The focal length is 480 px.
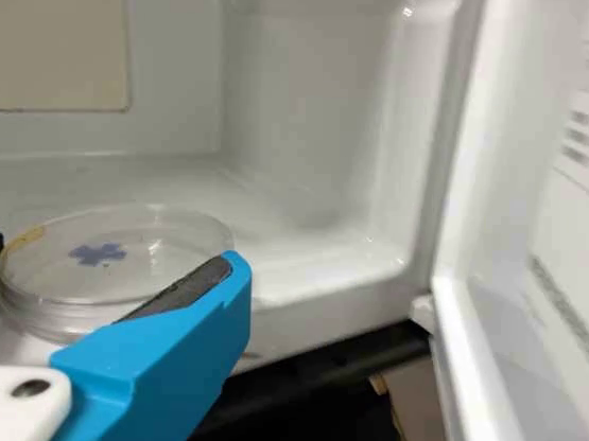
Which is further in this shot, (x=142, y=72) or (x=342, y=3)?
(x=142, y=72)

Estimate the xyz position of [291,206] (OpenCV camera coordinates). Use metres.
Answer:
(-0.002, -0.009, 0.315)

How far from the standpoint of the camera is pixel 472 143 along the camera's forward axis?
0.693ft

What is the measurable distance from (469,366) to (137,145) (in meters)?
0.319

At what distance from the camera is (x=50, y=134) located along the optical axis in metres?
0.370

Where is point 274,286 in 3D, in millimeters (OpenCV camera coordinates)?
(-9, 31, 223)

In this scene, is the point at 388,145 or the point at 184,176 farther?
the point at 184,176

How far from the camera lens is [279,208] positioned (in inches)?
12.35

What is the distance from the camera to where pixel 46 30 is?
0.340 metres

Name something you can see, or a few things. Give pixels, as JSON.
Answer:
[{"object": "dish", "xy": [152, 235]}]

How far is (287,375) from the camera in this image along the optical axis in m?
0.234

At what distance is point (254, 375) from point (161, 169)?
0.197 metres

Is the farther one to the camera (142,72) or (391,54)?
(142,72)

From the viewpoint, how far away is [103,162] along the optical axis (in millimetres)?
370

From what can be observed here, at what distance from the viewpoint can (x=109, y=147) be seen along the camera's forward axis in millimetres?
391

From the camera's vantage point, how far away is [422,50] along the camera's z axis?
217mm

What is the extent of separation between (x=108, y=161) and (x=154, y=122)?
0.168 ft
